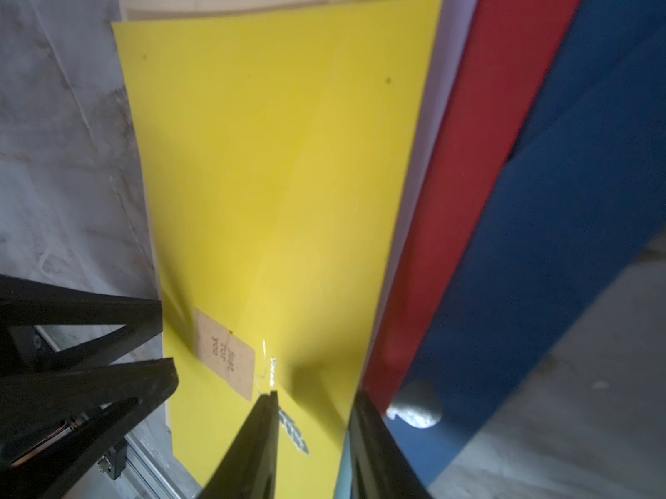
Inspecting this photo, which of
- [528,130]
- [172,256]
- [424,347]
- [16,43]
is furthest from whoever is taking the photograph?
[16,43]

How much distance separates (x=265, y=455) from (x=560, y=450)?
81 millimetres

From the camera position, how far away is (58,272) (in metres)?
0.203

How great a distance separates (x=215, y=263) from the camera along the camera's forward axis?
10.4 centimetres

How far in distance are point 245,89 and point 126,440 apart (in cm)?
30.4

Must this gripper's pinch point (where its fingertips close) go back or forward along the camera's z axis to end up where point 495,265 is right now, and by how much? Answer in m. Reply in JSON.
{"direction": "back", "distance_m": 0.021}

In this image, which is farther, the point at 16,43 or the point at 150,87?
the point at 16,43

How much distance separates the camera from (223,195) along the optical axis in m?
0.093

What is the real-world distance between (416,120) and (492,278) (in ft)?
0.138

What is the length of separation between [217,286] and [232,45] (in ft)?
0.248

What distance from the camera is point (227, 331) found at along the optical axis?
10.9 centimetres

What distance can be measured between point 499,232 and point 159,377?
0.123 metres

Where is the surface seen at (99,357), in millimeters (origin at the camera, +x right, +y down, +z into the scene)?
(-114, 49, 129)

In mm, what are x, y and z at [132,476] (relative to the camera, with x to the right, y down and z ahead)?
(-196, 206, 260)

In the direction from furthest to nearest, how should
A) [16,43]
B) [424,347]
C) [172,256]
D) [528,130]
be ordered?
[16,43]
[172,256]
[424,347]
[528,130]

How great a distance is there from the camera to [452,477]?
10.0 cm

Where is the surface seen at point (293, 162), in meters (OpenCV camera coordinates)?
(-0.011, -0.023, 0.079)

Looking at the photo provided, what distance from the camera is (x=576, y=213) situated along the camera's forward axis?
0.212 ft

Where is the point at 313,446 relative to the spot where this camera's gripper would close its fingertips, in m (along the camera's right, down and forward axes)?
(-0.002, 0.020, 0.012)

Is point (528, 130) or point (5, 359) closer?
point (528, 130)

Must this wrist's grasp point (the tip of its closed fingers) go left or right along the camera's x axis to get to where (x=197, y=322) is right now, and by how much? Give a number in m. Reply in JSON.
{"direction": "left", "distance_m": 0.054}

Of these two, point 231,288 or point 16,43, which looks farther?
point 16,43

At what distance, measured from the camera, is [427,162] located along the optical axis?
7.1cm

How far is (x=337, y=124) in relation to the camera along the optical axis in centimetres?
7.2

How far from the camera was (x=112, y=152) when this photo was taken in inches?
5.13

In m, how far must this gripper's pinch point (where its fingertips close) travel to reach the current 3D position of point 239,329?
0.038
